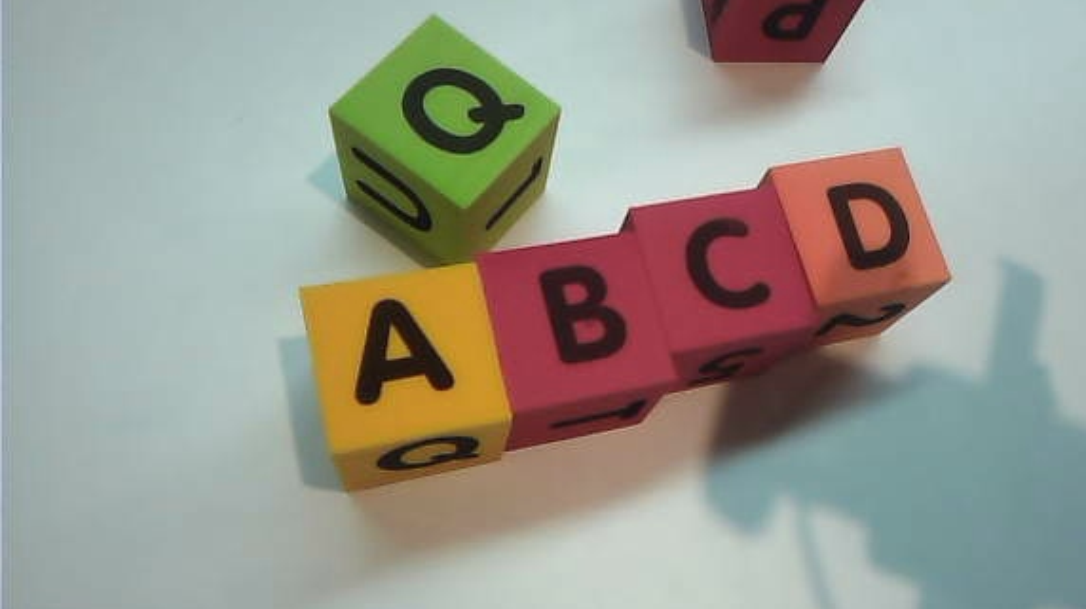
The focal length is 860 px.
- estimated width of the lime green block seen at (445, 137): 6.8 centimetres
